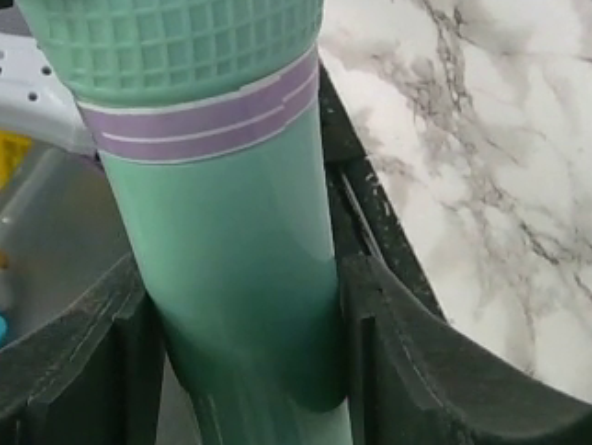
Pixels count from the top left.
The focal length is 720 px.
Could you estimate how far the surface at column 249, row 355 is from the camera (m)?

0.120 meters.

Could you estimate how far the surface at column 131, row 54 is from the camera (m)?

0.088 meters.

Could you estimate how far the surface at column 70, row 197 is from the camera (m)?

0.804 meters.

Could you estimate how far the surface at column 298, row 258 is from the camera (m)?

0.115 meters.

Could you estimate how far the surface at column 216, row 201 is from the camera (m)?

0.103 meters.

